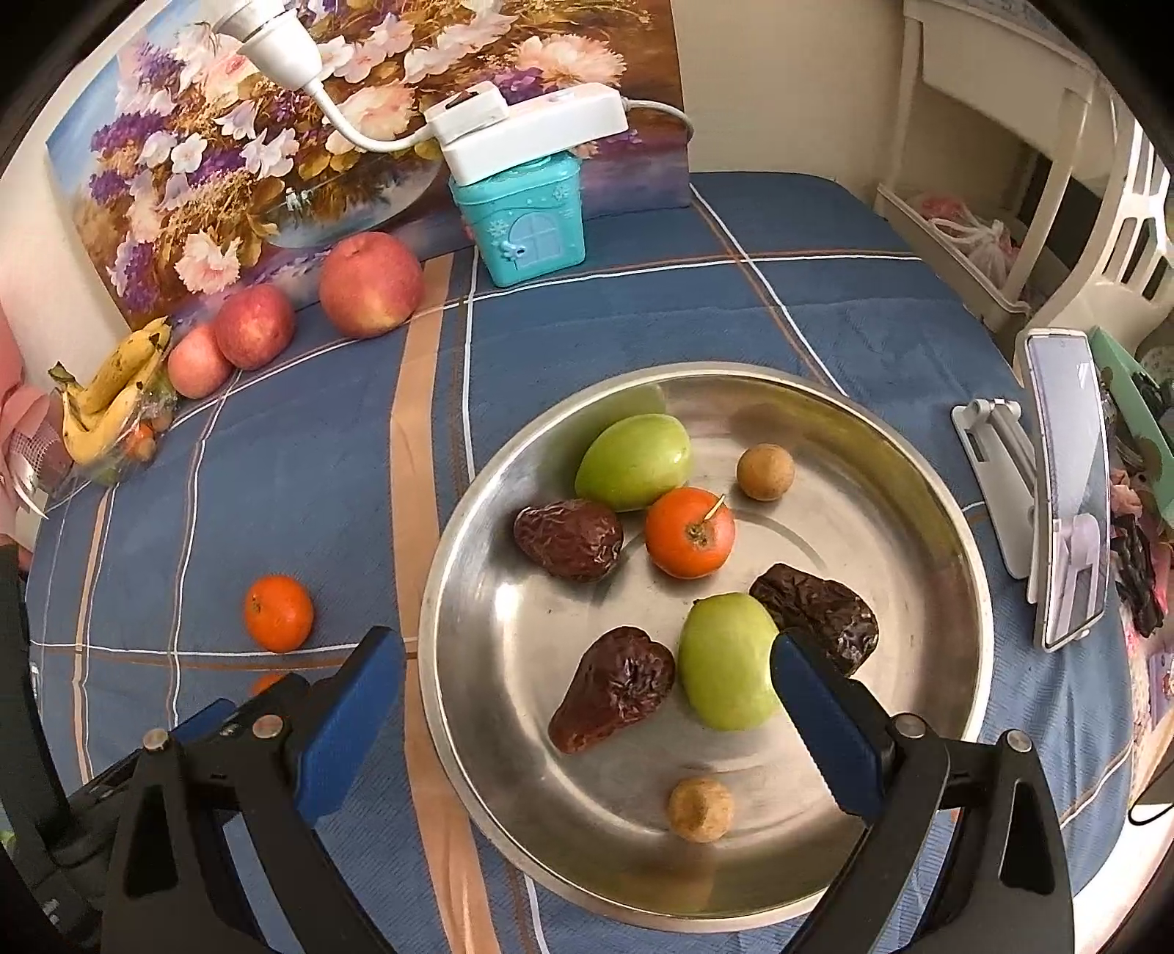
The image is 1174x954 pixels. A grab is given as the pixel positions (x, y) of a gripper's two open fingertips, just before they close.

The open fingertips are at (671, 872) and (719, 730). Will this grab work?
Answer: No

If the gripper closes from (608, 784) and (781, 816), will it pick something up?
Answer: Yes

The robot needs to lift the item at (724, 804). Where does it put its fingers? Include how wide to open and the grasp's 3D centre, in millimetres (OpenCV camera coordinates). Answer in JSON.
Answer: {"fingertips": [[643, 833], [751, 776]], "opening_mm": 46, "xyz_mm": [42, 113, 136]}

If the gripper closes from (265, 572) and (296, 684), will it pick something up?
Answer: Yes

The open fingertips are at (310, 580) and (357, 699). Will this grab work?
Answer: No

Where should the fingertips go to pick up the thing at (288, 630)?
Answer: [[274, 673], [304, 562]]

